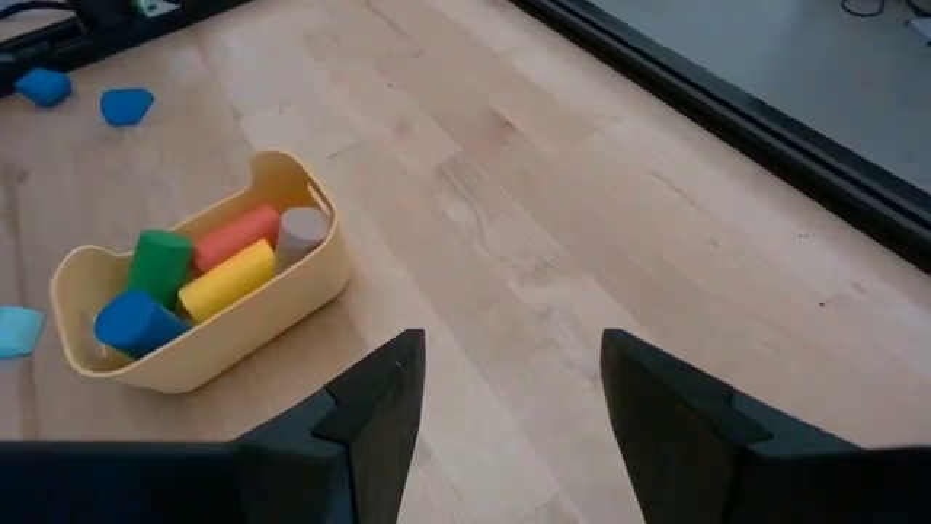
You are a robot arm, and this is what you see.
Q1. How do I reposition the tool tip sideways and up or down so it's aimed at the orange bin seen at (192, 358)? In cm, please. Use signs: + is right and down.
A1. -15.9, +8.0

Q2. How far to the side of the end effector does the green block seen at (163, 255) lie? In cm, please. Count right as positive.
A2. -19.3

Q3. How far does the camera sit from the orange bin? In cm, please.
A3. 25.0

Q4. you're the gripper. is the yellow block seen at (237, 277) less than 14 cm from your fingertips?
A4. No

Q5. In the direction the gripper is pointing, how far off is the green block seen at (163, 255)? In cm, please.
A5. 16.6

